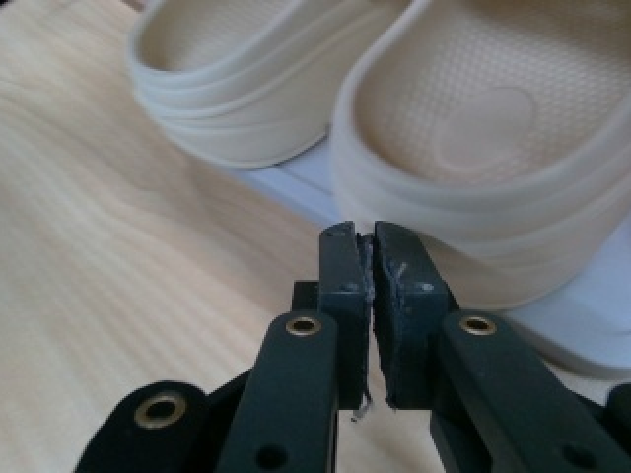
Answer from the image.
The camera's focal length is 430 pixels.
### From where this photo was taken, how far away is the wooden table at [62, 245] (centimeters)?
21.1 cm.

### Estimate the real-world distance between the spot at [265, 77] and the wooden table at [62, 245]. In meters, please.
0.133 m.

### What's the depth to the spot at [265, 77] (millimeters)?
155 mm.

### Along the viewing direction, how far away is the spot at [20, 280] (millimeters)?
205 mm.

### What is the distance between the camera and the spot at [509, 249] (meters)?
0.102 m.

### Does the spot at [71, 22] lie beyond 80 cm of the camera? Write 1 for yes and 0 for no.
0

